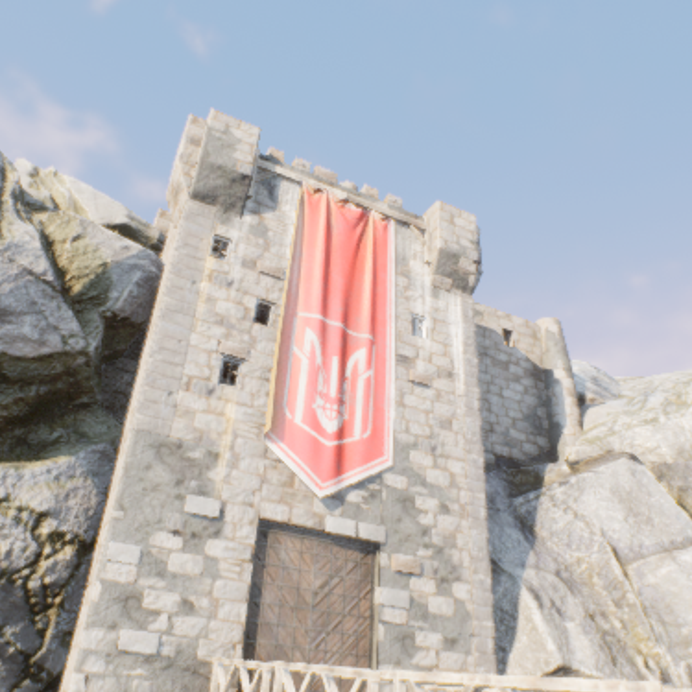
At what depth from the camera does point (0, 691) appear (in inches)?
406

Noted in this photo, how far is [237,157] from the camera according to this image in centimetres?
1593

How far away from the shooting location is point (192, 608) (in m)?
11.1

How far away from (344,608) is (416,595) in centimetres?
177

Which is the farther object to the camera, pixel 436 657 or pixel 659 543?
pixel 659 543

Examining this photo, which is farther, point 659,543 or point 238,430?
point 659,543

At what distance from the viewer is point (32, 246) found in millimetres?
13495

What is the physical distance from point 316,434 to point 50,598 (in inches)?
256

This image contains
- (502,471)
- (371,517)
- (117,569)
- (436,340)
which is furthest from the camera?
(502,471)

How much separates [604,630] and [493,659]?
11.5 ft

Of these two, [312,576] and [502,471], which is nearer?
[312,576]

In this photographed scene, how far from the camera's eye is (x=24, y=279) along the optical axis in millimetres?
13114

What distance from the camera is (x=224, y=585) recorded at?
38.0ft

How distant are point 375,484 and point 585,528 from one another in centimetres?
748

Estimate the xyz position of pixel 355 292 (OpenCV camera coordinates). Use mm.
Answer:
(183, -1470, 16393)

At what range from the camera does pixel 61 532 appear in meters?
11.8

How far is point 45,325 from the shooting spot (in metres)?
13.1

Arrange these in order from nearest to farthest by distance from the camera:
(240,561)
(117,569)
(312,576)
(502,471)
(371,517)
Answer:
(117,569) → (240,561) → (312,576) → (371,517) → (502,471)

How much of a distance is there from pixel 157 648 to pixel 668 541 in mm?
14189

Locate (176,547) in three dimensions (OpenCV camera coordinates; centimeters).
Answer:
(-341, 401, 1144)

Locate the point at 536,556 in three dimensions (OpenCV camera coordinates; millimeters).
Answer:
(5212, 5880, 17038)

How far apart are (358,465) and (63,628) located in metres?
7.15

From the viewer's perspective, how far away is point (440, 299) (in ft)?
59.0
